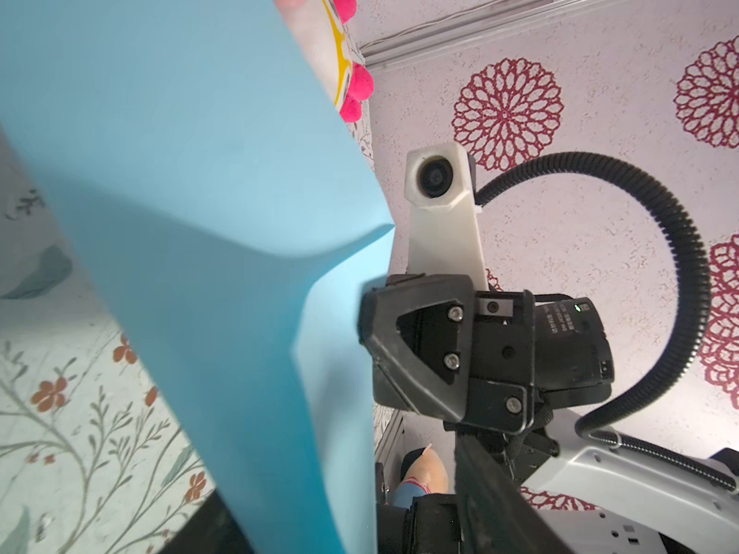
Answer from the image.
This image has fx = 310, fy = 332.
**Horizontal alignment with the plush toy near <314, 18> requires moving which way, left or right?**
left

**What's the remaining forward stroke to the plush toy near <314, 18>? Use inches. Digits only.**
9.1

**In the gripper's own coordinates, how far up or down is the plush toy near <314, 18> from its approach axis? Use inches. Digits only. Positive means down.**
-5.7

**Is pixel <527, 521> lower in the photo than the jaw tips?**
yes

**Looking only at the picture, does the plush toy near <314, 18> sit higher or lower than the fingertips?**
higher

